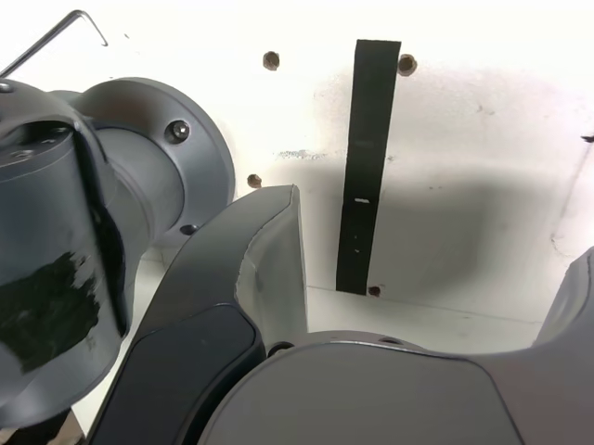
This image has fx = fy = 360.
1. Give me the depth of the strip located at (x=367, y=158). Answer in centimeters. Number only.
19.1
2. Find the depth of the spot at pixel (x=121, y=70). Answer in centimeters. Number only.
19.6
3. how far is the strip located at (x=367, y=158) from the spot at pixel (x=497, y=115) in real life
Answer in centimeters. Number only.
6.3
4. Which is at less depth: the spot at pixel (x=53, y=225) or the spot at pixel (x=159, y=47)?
spot at pixel (x=53, y=225)
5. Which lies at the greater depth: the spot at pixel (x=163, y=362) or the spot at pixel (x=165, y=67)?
spot at pixel (x=165, y=67)
